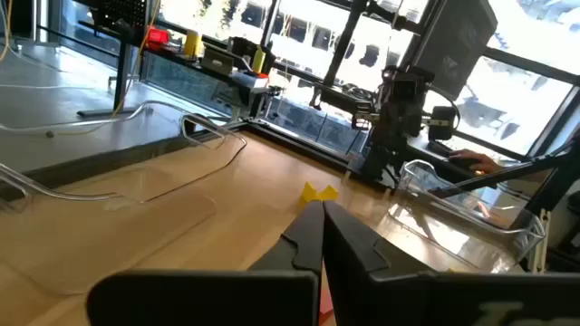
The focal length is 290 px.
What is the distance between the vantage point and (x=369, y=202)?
2.100 ft

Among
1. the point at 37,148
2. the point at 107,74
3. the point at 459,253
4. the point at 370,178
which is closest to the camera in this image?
the point at 459,253

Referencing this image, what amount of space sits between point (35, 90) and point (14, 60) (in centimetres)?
96.2

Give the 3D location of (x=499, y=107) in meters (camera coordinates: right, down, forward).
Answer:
(2.074, -0.585, 2.907)

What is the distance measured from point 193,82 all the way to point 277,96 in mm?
1654

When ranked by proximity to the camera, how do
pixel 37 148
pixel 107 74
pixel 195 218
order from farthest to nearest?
1. pixel 107 74
2. pixel 37 148
3. pixel 195 218

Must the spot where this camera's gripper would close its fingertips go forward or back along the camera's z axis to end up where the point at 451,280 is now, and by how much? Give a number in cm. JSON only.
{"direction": "back", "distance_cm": 7.4}

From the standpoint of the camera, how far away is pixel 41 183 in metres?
0.34

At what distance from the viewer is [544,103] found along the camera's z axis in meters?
2.80

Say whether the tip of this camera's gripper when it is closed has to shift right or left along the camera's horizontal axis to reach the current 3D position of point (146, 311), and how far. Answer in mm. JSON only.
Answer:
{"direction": "left", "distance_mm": 28}

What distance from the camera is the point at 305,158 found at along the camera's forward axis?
0.76m

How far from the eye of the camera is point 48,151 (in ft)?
6.13

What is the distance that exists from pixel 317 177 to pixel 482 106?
3010mm

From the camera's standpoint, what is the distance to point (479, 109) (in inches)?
116.41

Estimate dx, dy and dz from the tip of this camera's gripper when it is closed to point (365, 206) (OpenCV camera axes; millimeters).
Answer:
(143, 66, 506)

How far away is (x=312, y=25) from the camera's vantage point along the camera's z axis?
3221 millimetres

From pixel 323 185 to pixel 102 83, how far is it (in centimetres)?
362.6

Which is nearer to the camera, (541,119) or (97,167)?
(97,167)

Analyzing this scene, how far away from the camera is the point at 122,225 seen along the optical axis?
0.33 meters

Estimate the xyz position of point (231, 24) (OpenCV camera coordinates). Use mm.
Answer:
(-724, -1666, 3449)

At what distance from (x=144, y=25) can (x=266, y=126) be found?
1744 millimetres

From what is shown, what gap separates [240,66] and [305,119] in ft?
4.43

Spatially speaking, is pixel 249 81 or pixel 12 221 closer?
pixel 12 221

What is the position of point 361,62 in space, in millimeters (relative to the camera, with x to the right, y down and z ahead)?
(675, -1024, 2885)

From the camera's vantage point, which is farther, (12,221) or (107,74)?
(107,74)

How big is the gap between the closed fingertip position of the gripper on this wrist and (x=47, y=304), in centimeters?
24.7

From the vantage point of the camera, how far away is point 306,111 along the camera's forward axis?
10.797ft
